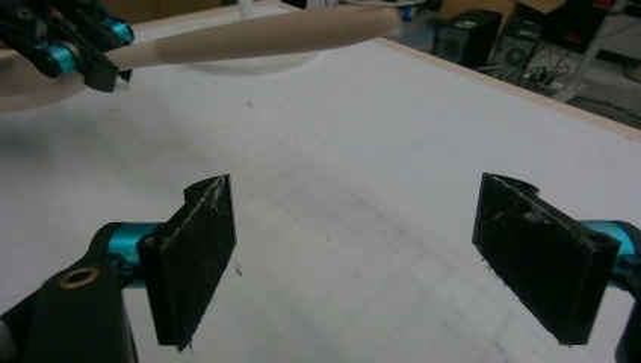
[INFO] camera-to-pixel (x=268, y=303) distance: 0.187 metres
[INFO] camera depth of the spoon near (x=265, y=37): 0.134 metres
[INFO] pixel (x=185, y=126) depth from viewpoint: 0.316 metres
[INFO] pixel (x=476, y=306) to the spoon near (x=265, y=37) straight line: 0.181 metres
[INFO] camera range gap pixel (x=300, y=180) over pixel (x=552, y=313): 0.191 metres
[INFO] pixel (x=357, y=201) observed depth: 0.247 metres
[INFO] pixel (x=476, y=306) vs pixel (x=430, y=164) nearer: Pixel (x=476, y=306)
